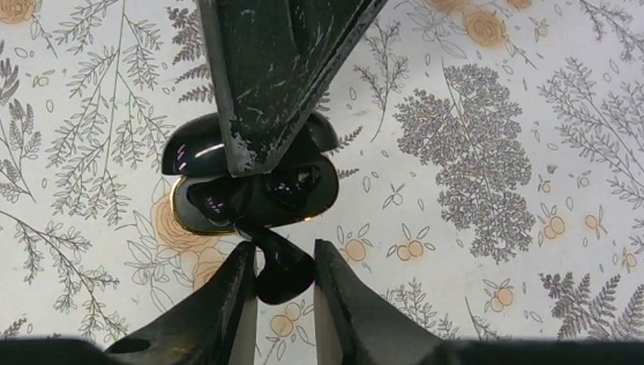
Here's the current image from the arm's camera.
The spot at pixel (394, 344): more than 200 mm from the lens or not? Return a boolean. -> false
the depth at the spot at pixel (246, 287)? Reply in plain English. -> In camera coordinates, the spot at pixel (246, 287) has a depth of 103 mm.
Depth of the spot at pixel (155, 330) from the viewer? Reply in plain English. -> In camera coordinates, the spot at pixel (155, 330) has a depth of 79 mm.
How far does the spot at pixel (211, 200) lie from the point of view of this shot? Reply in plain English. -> Looking through the camera, the spot at pixel (211, 200) is about 151 mm away.
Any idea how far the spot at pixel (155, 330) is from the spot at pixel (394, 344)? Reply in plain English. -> As the crow flies, the spot at pixel (155, 330) to the spot at pixel (394, 344) is 38 mm.
